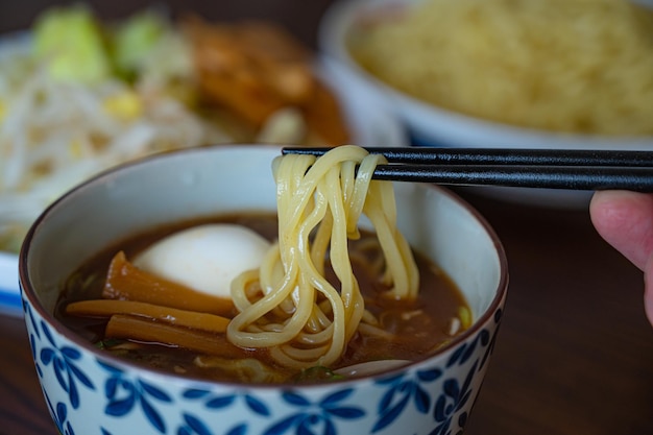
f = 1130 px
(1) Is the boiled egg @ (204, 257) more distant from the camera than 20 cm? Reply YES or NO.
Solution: YES
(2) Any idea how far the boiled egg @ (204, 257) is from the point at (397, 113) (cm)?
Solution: 19 cm
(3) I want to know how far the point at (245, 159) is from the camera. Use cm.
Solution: 35 cm
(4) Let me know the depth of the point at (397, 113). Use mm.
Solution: 510 mm
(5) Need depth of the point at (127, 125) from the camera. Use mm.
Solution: 507 mm
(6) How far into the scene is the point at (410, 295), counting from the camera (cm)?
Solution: 33 cm
